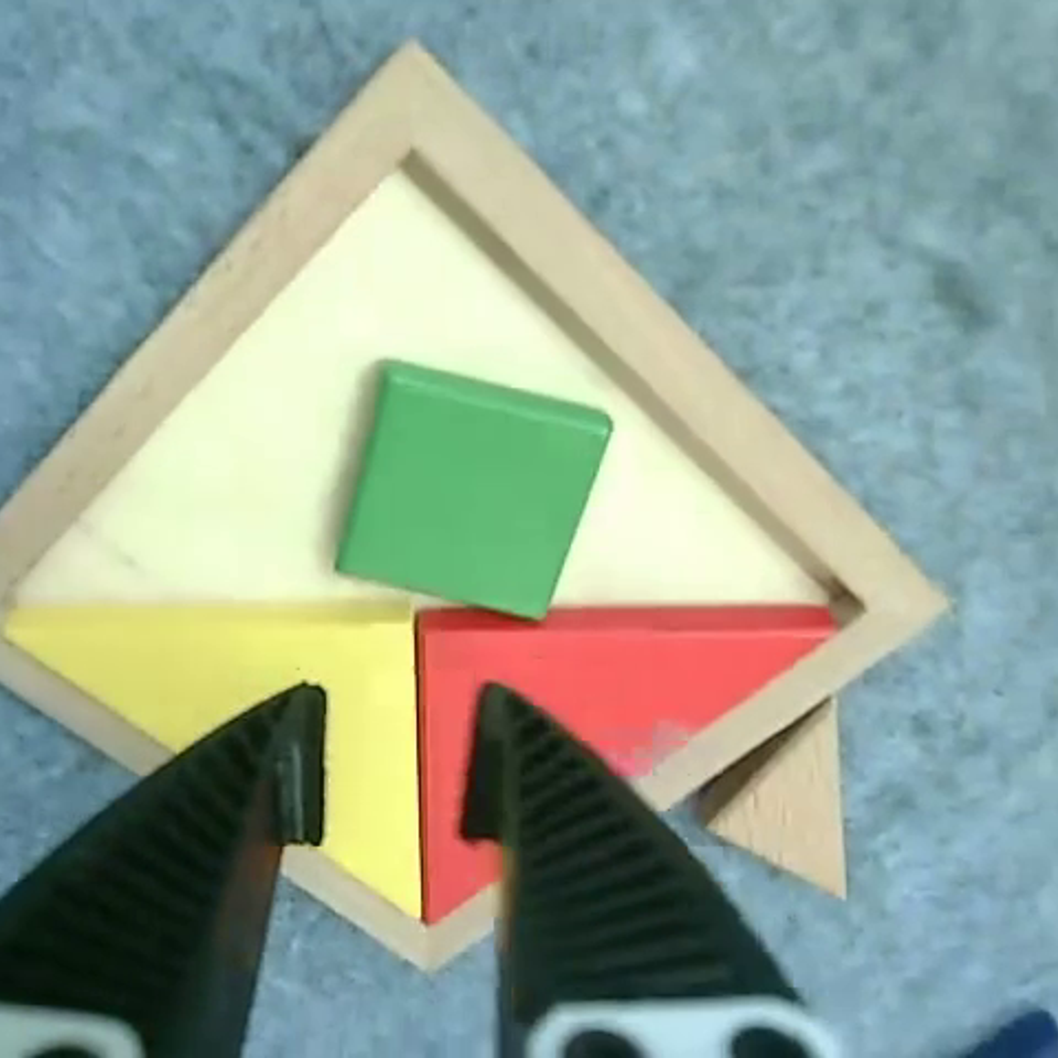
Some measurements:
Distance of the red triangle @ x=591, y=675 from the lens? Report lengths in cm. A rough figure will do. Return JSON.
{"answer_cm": 16}
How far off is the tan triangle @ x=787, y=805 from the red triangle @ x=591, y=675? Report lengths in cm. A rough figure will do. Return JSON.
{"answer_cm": 5}
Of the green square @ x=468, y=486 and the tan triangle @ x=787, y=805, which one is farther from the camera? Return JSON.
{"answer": "tan triangle"}
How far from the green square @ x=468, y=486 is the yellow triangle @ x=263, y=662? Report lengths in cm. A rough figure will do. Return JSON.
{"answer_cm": 5}
